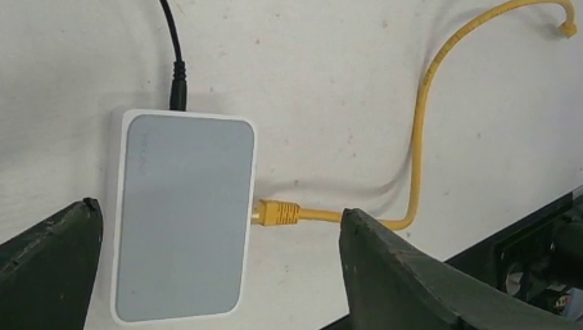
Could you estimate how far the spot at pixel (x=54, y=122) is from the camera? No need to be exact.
24cm
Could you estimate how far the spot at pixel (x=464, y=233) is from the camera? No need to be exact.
47cm
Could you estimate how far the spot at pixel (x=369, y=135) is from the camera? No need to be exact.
38cm
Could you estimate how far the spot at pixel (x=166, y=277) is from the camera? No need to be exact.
26cm
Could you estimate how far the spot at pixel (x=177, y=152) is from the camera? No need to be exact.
26cm
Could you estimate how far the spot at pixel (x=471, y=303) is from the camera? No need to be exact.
9cm
